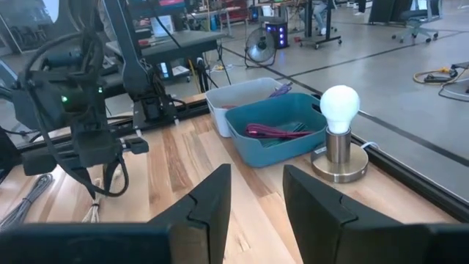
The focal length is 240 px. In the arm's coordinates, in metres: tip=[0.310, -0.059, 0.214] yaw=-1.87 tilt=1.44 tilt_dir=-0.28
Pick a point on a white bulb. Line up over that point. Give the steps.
White bulb: pixel (339, 98)
Going straight down, the gripper lands: below the image
Error right in the image ~ 0.137 m
Error up in the image ~ 0.254 m
Image right, in the arm's axes = (cos(yaw), sin(yaw)) = (cos(-1.87), sin(-1.87)) = (-0.295, -0.956)
Image up, in the arm's axes = (-sin(yaw), cos(yaw)) = (0.956, -0.295)
Move = error right * image right + error up * image up = 0.137 * (-0.295, -0.956) + 0.254 * (0.956, -0.295) = (0.202, -0.206) m
Goal = tip + move = (0.310, -0.059) + (0.202, -0.206) = (0.512, -0.265) m
Distance to move = sqrt(0.202**2 + (-0.206)**2) = 0.289 m
Lined up before moving (within 0.02 m)? 0.289 >= 0.02, so no
